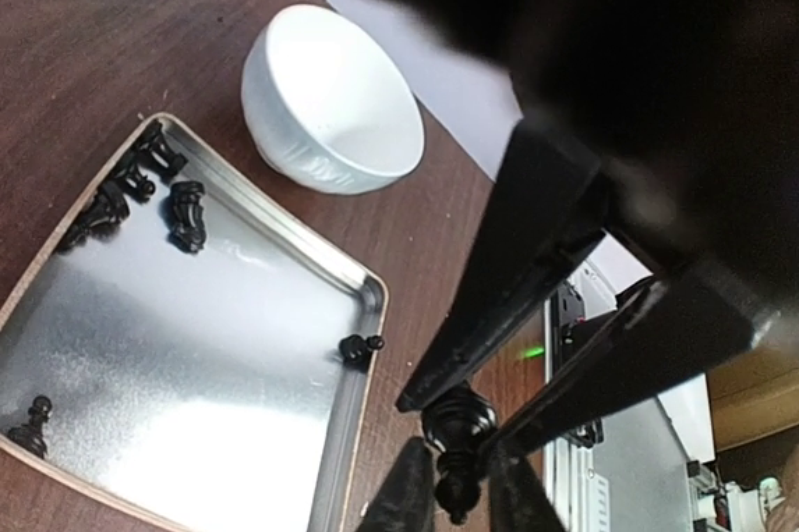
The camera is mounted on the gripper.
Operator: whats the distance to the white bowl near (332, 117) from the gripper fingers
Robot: 25.6 centimeters away.
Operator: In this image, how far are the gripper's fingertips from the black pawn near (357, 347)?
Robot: Something like 16.3 centimeters.
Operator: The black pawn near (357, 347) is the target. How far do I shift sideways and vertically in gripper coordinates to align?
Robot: Shift 5.7 centimeters left and 8.1 centimeters down.
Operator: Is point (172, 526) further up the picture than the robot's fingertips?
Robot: No.
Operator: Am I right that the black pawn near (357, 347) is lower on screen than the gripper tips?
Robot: No.
